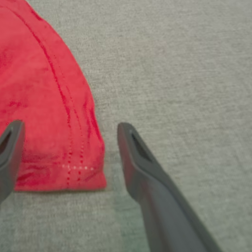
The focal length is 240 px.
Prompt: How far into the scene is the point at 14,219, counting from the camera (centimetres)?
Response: approximately 9.5 centimetres

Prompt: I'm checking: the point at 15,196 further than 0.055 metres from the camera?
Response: yep

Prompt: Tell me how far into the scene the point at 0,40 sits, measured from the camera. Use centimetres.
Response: approximately 14.4 centimetres

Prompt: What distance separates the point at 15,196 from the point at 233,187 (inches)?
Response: approximately 3.9 inches

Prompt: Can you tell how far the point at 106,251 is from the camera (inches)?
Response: approximately 3.8 inches

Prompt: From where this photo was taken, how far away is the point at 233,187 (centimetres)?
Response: approximately 11.9 centimetres

